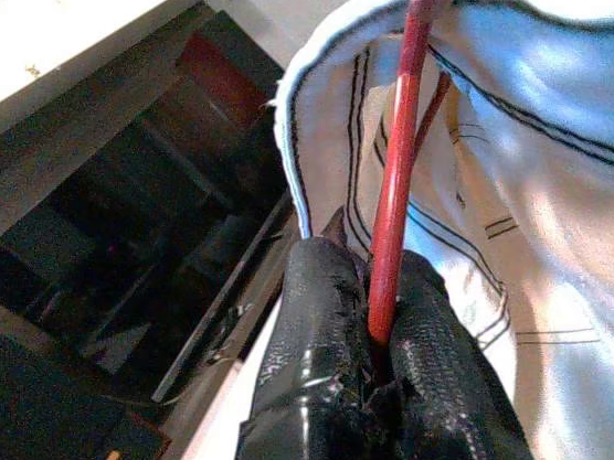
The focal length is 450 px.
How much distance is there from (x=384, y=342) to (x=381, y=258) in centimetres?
1.3

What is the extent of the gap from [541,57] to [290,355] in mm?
63

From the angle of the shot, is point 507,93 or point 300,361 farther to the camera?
point 507,93

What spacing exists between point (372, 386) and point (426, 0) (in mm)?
58

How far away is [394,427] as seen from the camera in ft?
0.197

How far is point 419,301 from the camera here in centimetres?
7.1

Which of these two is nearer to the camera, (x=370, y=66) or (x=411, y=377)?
(x=411, y=377)

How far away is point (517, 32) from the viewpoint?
0.071 metres

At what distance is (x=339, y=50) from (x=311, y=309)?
0.050 m

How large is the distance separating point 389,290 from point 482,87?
5.2 cm

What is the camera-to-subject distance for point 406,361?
62 millimetres

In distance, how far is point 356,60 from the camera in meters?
0.091

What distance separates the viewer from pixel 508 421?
0.059 m

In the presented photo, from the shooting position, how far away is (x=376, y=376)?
0.209 feet

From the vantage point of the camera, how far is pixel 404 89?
73 millimetres

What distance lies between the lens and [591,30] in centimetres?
6.3

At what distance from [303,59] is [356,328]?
2.24 inches

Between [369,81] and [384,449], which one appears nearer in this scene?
[384,449]

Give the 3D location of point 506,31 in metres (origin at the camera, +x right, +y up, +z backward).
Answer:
(0.033, 0.033, -0.072)

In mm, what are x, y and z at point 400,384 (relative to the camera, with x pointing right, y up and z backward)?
(13, -21, -60)

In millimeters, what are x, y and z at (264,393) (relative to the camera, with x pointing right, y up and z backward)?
(-6, -22, -61)
